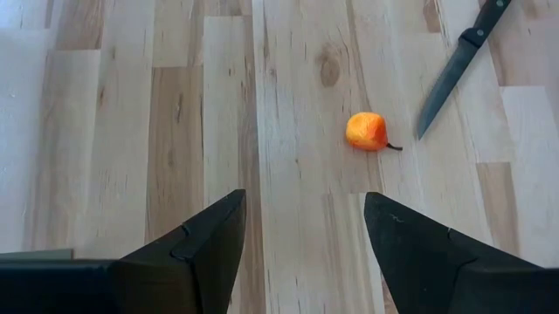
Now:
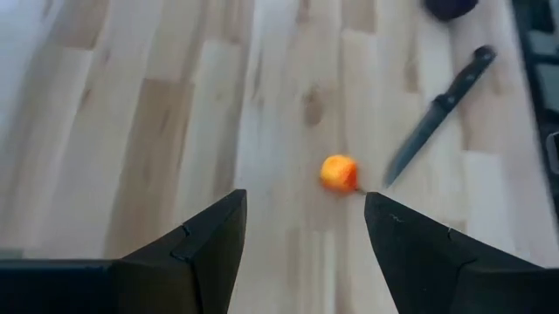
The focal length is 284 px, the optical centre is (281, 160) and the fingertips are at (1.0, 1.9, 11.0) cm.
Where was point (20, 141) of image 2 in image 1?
[51, 150]
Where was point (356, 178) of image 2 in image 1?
[384, 132]
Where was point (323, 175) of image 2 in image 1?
[349, 135]
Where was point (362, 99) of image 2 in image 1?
[379, 49]
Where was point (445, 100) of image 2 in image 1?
[474, 34]
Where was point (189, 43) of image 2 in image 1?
[190, 23]
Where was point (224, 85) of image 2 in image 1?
[233, 60]
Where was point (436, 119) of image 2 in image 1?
[465, 57]
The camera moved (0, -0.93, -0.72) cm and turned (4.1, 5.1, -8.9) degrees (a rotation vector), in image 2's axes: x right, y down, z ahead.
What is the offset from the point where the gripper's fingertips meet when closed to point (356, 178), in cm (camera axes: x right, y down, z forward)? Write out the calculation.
In image 1: (384, 132)
Lens distortion: small
With the camera's turn undone = (384, 132) rotated by (-4.1, -5.1, 8.9) degrees = (357, 167)
Parallax in y = 167 - 178 = -11 px
Pixels from centre = 167 - 160 = 7 px
Depth = (focal length * move down - pixels from centre * move ahead) / parallax = (284 * (-0.93) - 7 * (-0.72)) / (-11) = (-264.12 - (-5.04)) / (-11) = -259.08 / (-11) = 23.6 cm
Right of the camera = (x - centre x) * depth / focal length = (356 - 281) * 23.6 / 284 = 6.2 cm
Down from the camera = (y - centre y) * depth / focal length = (178 - 160) * 23.6 / 284 = 1.5 cm
Offset = (right, down, depth) - fingertips = (6.2, 1.5, 23.6) - (1.0, 1.9, 11.0) = (5.2, -0.4, 12.6) cm
Between the fingers? no
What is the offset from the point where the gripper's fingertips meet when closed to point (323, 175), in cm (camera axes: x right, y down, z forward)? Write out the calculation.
In image 1: (349, 135)
Lens distortion: small
With the camera's turn undone = (349, 135) rotated by (-4.1, -5.1, 8.9) degrees = (324, 164)
Parallax in y = 164 - 175 = -11 px
Pixels from centre = 164 - 160 = 4 px
Depth = (focal length * move down - pixels from centre * move ahead) / parallax = (284 * (-0.93) - 4 * (-0.72)) / (-11) = (-264.12 - (-2.88)) / (-11) = -261.24 / (-11) = 23.7 cm
Right of the camera = (x - centre x) * depth / focal length = (323 - 281) * 23.7 / 284 = 3.5 cm
Down from the camera = (y - centre y) * depth / focal length = (175 - 160) * 23.7 / 284 = 1.3 cm
Offset = (right, down, depth) - fingertips = (3.5, 1.3, 23.7) - (1.0, 1.9, 11.0) = (2.5, -0.6, 12.7) cm
Between the fingers? no
